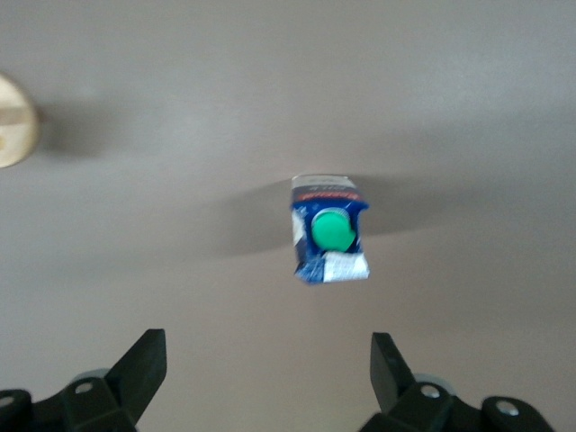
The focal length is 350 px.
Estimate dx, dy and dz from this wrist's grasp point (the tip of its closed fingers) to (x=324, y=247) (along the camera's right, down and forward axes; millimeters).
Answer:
(39, -39, 135)

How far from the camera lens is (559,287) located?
51.5 centimetres

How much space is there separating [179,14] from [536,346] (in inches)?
27.66

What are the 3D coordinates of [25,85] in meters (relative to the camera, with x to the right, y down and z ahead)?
(-0.355, -0.181, 0.463)

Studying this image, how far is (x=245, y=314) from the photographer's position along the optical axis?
53.7 cm

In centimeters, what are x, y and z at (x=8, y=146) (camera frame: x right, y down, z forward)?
(-36.4, -9.5, 44.6)

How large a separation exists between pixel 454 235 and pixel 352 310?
18.6 cm

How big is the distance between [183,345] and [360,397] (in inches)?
11.80

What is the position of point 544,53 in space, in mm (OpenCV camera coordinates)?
(322, -211, 439)

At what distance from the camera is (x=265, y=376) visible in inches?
22.13

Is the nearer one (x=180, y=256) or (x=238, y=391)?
(x=180, y=256)

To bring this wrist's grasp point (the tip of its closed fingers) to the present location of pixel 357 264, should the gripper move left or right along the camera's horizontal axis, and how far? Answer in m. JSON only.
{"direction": "right", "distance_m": 0.067}

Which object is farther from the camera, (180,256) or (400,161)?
(180,256)

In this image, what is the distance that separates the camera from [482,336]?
537 millimetres

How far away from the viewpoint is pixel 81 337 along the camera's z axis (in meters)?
0.555

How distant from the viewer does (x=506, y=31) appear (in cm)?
43.4

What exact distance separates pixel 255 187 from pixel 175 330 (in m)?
0.263

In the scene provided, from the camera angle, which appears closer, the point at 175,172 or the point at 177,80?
the point at 177,80

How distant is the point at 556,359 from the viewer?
543 millimetres

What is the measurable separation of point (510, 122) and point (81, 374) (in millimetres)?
754

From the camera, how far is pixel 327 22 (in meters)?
0.437

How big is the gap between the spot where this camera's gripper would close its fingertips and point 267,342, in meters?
0.405

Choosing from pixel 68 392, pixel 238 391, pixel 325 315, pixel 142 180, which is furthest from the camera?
pixel 238 391

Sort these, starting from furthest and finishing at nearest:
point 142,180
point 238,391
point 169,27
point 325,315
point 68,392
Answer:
point 238,391, point 325,315, point 142,180, point 169,27, point 68,392

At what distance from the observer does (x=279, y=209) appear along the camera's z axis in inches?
19.54

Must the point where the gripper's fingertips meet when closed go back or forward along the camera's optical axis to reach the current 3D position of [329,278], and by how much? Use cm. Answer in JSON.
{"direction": "forward", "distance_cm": 13.3}

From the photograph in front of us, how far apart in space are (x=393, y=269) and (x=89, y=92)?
49.0 centimetres
